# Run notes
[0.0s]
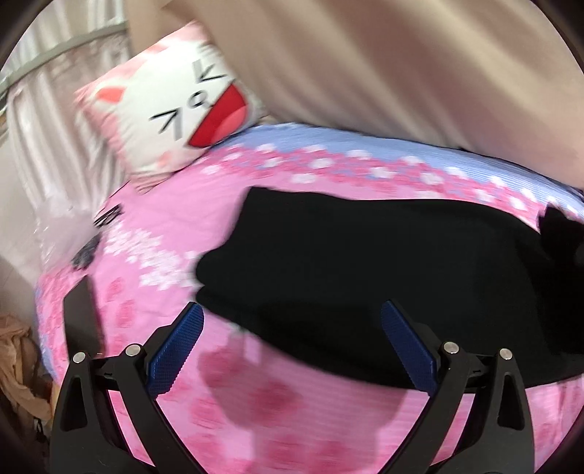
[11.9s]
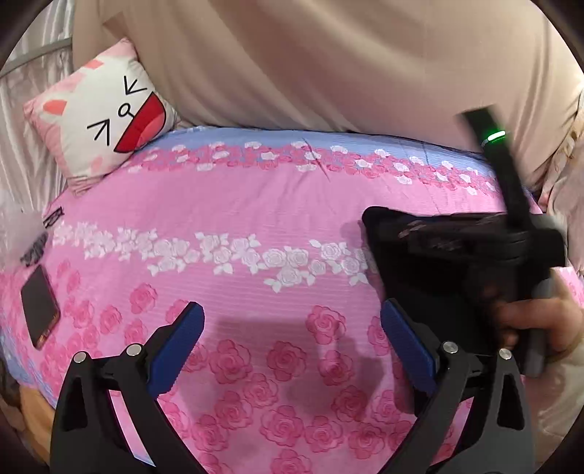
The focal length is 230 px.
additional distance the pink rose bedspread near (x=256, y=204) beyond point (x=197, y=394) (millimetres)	174
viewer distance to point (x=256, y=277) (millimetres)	229
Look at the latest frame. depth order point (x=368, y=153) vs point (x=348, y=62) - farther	point (x=368, y=153)
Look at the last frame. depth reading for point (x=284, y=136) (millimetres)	504
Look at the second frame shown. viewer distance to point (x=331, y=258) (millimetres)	248
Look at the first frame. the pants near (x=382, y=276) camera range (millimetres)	185
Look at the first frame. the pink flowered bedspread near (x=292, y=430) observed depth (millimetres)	118
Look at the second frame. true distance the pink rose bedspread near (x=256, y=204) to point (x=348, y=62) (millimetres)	329
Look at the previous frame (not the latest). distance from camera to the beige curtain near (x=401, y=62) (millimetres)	252
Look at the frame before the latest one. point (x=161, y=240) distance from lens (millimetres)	279
